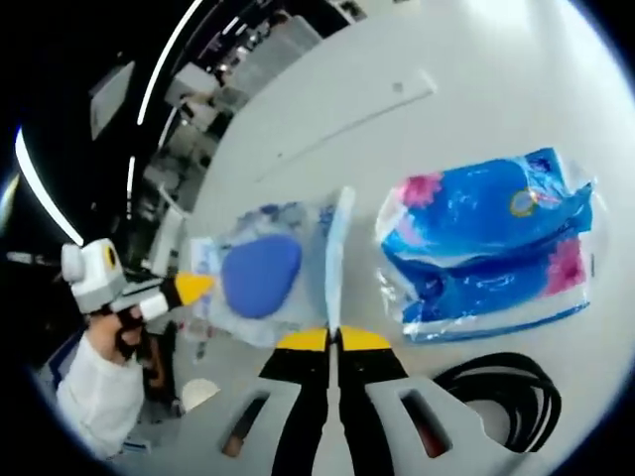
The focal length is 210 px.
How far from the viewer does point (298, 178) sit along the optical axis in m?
0.25

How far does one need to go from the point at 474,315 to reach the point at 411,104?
0.652 feet

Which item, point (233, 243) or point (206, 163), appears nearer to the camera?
point (233, 243)

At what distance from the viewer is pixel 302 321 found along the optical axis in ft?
0.45

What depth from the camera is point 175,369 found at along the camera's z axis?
1.291 feet

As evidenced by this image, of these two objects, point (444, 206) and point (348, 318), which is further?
point (348, 318)

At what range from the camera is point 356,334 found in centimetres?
9.5

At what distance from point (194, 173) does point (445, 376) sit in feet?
16.29

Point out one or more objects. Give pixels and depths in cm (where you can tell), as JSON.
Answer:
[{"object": "blue tissue pack", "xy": [491, 248], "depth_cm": 8.1}, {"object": "coiled black cable", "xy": [501, 397]}]

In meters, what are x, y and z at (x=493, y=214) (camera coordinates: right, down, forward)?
(0.087, -0.009, 0.086)

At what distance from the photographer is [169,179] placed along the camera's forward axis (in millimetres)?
3487

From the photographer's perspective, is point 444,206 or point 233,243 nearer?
point 444,206

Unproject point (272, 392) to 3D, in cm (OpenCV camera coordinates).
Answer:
(-1.9, 5.3, 5.3)

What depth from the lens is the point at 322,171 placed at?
225 mm

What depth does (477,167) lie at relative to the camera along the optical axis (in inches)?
4.21

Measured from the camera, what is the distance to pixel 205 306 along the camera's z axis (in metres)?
0.20

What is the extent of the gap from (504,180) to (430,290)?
7.9cm

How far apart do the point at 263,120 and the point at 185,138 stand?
4262 millimetres
